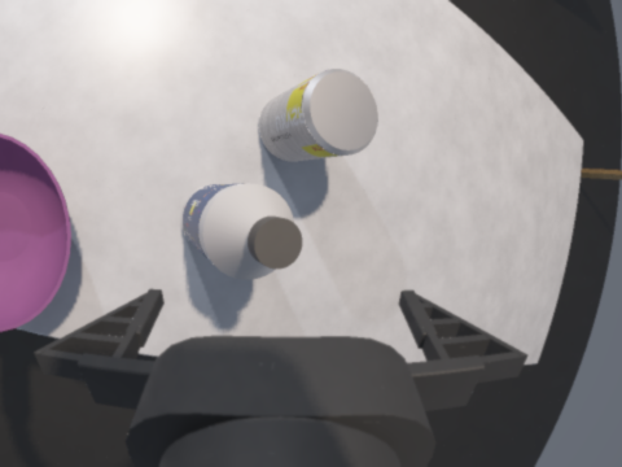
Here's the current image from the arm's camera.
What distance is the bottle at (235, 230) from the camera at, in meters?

About 0.223 m from the camera.

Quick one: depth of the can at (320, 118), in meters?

I'd say 0.276 m.

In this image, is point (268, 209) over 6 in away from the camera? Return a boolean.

True

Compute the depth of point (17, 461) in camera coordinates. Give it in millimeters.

It's 890 mm away.

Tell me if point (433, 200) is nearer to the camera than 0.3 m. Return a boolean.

False

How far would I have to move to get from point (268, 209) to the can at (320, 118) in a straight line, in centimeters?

Looks like 9.4 cm.

